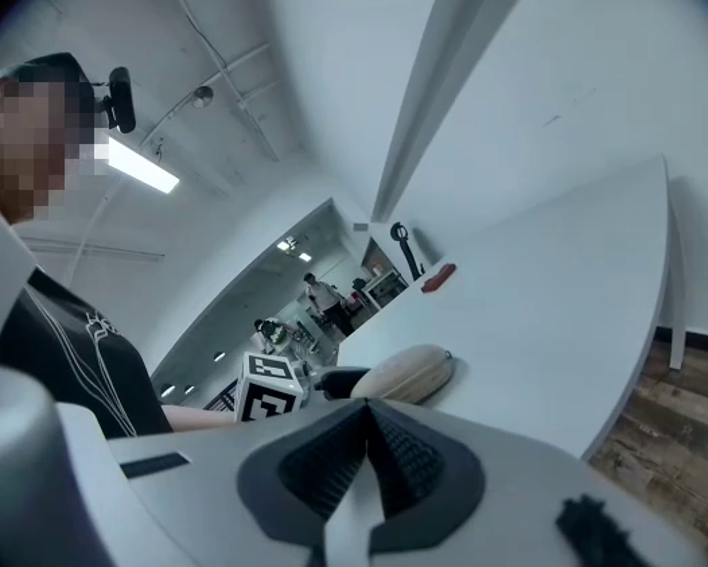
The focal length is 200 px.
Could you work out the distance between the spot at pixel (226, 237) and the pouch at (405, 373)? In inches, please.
119.9 inches
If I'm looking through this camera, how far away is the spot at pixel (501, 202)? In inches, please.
33.4 inches
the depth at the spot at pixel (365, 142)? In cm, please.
129.9 centimetres
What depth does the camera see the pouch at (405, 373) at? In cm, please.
24.8 centimetres
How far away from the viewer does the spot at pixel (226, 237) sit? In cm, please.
256.8 centimetres
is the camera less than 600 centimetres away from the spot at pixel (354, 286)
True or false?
true
